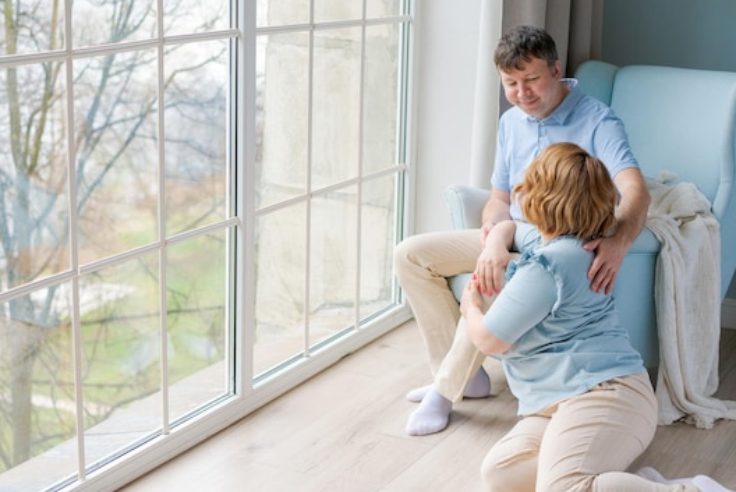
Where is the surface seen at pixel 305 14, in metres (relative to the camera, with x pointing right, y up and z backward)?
(-0.17, 0.64, -3.49)

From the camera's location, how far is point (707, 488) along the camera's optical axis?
2.76 metres

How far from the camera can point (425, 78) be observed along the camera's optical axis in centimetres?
412

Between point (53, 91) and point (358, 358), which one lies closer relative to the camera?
point (53, 91)

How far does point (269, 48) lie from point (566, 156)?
38.3 inches

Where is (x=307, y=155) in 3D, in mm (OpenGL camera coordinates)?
(-171, 255, -3560)

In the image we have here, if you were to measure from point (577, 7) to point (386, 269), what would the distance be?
105 cm

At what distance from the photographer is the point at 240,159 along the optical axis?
128 inches

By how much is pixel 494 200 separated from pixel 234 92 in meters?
0.77

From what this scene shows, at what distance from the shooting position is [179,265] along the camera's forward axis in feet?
10.1

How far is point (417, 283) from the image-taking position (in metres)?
3.42

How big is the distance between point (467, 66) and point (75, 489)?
194 cm

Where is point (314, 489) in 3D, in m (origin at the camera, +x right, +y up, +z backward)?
(-0.12, -0.56, -2.91)

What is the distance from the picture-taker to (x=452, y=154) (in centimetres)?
413

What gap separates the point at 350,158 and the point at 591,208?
1.21m

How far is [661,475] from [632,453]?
210 millimetres

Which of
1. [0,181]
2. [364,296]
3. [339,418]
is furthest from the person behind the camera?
[364,296]

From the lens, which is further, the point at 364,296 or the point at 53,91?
the point at 364,296

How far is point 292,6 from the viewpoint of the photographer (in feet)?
11.3

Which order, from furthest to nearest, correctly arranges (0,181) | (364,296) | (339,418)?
(364,296), (339,418), (0,181)

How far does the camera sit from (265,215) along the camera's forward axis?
345cm

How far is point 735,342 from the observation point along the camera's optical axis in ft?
13.6
